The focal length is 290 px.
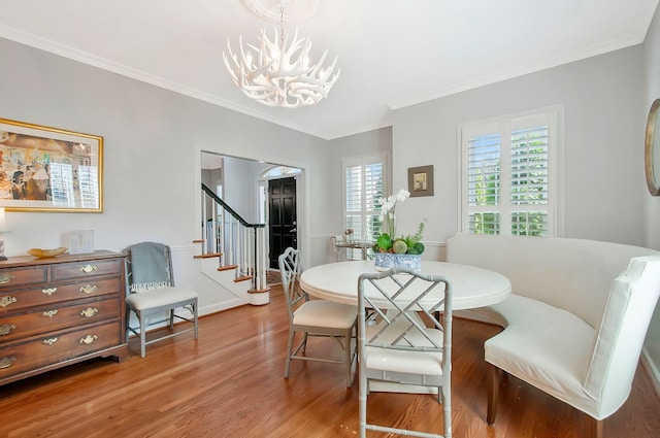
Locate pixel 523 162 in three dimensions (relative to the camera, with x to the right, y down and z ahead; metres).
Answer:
(2.00, -0.59, 3.00)

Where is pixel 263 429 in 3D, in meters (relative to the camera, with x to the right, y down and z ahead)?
(-0.36, 1.15, 1.59)

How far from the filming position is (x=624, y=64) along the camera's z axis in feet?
8.30

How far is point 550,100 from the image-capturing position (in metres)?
2.87

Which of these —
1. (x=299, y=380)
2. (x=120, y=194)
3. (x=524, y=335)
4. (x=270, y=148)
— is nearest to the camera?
(x=524, y=335)

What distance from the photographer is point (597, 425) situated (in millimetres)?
1247

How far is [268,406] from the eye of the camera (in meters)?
1.79

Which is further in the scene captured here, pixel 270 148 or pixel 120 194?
pixel 270 148

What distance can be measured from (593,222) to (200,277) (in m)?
4.08

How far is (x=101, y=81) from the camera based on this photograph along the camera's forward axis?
2721mm

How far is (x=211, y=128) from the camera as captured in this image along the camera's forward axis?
3564 millimetres

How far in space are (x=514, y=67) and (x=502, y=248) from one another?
1.86 metres

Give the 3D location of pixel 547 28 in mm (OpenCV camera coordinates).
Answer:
(1755, -1543, 2352)

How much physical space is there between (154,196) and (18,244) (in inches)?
42.2

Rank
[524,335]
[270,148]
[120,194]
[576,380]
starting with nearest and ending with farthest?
1. [576,380]
2. [524,335]
3. [120,194]
4. [270,148]

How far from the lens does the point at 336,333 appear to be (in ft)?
6.41

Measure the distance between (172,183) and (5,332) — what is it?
5.80 feet

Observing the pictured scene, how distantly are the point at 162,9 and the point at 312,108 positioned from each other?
221 centimetres

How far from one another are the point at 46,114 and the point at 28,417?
2.25 metres

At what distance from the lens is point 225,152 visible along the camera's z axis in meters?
3.69

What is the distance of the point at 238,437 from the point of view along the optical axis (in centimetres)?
154

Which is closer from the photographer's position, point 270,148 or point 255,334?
point 255,334

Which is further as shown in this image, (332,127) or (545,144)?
(332,127)
